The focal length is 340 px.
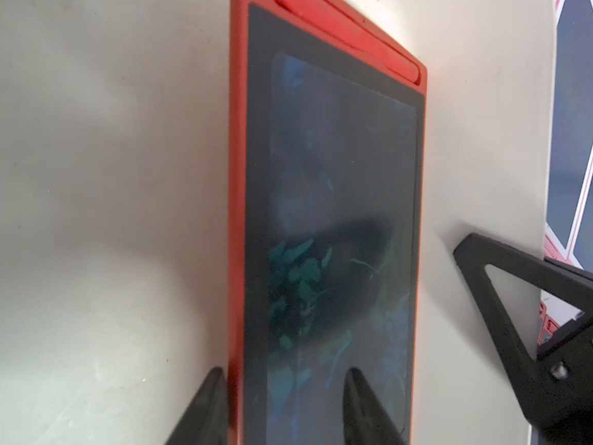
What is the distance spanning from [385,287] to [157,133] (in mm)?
117

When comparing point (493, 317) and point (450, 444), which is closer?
point (493, 317)

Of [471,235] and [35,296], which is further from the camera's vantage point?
[471,235]

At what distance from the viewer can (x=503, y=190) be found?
0.177 meters

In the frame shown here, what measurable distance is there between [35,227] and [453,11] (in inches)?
7.51

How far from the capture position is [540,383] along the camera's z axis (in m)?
0.166

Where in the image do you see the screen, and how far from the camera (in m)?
(328, 208), 0.123 m

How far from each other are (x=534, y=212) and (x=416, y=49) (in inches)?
3.82

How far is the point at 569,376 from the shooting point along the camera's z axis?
0.519 feet

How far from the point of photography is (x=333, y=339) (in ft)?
0.440

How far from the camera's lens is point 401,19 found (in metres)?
0.164

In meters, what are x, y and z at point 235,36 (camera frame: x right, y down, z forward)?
(-0.016, -0.045, 0.086)

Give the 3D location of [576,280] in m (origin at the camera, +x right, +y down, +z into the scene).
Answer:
(0.126, 0.024, 0.158)

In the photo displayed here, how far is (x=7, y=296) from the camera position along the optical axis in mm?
108

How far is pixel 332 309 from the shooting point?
132 mm

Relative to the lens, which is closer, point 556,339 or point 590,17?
point 556,339

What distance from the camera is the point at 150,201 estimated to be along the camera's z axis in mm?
127

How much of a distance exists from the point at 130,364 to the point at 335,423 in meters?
0.082
